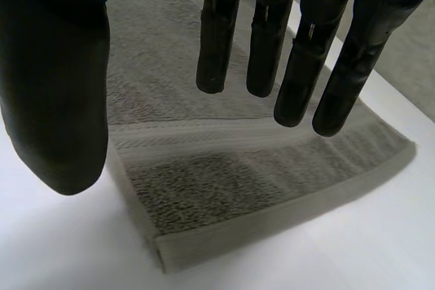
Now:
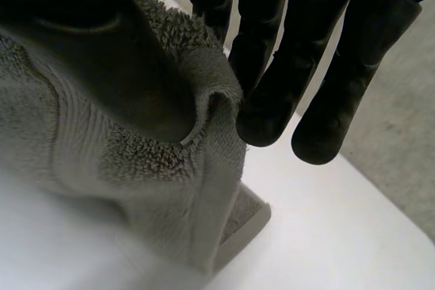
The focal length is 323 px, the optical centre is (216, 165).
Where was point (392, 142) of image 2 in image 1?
out of view
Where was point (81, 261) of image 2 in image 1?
[300, 273]
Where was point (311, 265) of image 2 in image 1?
out of view
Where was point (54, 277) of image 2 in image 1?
[280, 289]
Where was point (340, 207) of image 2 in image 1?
out of view
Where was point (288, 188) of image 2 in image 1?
out of view
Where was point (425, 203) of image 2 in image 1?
out of view
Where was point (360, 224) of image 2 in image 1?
out of view
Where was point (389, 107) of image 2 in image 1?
out of view
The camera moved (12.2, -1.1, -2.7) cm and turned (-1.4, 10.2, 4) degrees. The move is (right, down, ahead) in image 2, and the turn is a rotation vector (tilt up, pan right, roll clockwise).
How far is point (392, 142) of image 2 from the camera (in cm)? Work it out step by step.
Match in image 1: out of view, so can't triangulate
Estimated depth ≈ 62.6 cm
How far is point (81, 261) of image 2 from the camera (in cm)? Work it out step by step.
Match in image 1: (300, 273)
Lens distortion: small
Without the rotation = (300, 273) rotated by (1.4, -10.2, -4) degrees = (247, 257)
Parallax in x = 247 − 81 = 166 px
Pixels from centre = 247 − 216 = 31 px
Depth = (focal length × move right − pixels from centre × move ahead) ÷ parallax = (323 × 12.2 − 31 × (-2.7)) ÷ 166 = (3940.6 − (-83.7)) ÷ 166 = 4024.3 ÷ 166 = 24.2 cm
